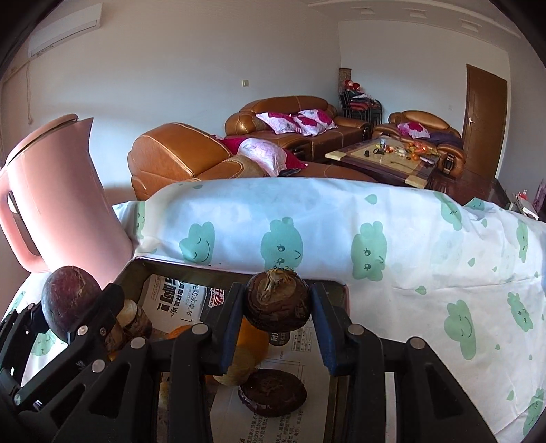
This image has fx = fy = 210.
* **closest to lens, the surface at (139, 304) or the surface at (328, 329):** surface at (328, 329)
* **range the surface at (153, 79) to the surface at (299, 272) (centimeters):** 234
* **the surface at (299, 272) range from camera (centimeters):** 21
* **which nearer the surface at (153, 79) or the surface at (293, 120):** surface at (153, 79)
